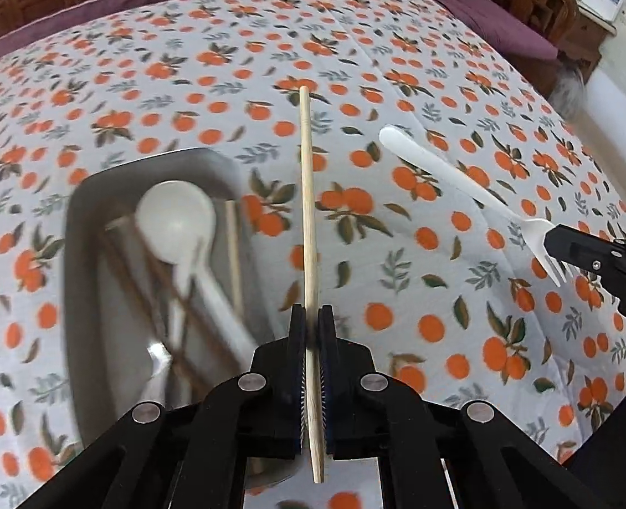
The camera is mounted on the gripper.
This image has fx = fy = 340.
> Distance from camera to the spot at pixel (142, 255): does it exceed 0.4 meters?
no
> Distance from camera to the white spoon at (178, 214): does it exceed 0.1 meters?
yes
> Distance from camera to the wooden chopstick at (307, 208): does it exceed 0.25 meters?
no
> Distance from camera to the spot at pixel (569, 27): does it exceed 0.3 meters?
yes
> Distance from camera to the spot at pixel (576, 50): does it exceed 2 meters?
no
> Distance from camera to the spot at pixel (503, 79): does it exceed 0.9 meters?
no
